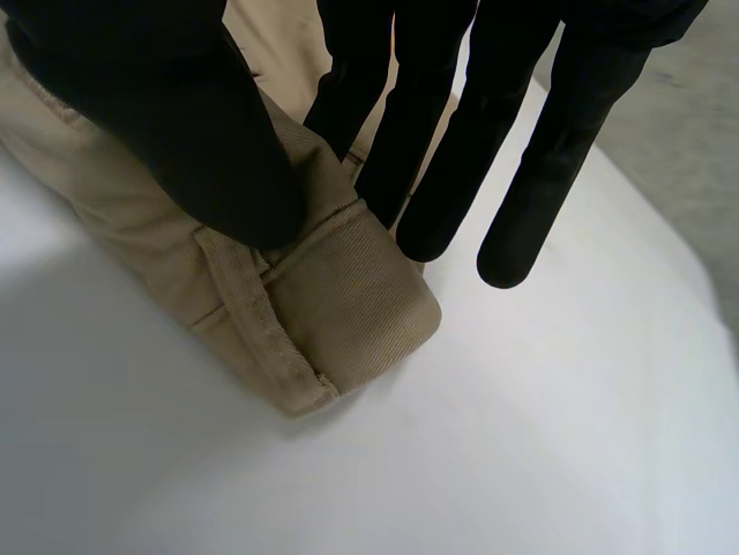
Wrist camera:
The spot at pixel column 713, row 121 and the spot at pixel column 554, row 434 differ in depth, and the closer of them is the spot at pixel column 554, row 434.
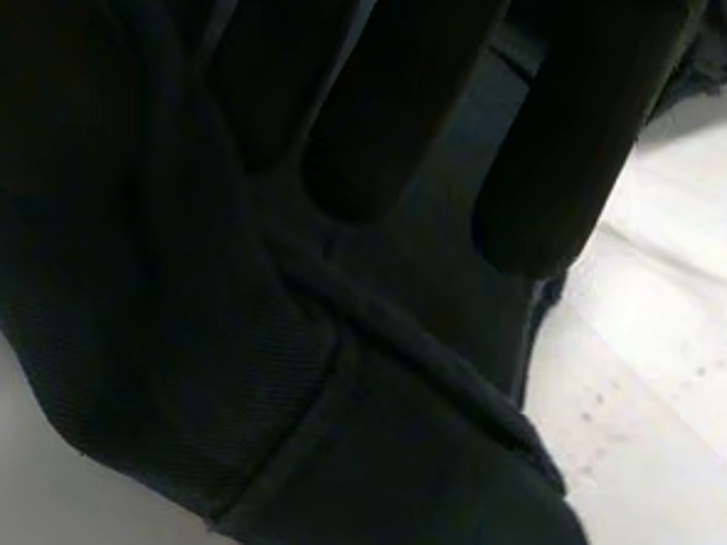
The spot at pixel column 701, row 161 and the spot at pixel column 607, row 356 differ in depth, and the closer of them is the spot at pixel column 607, row 356.
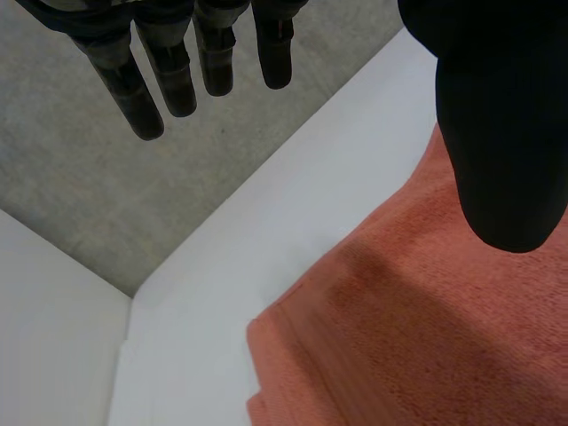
The spot at pixel column 528, row 379 and the spot at pixel column 400, row 51 differ in depth, and the closer of them is the spot at pixel column 528, row 379.
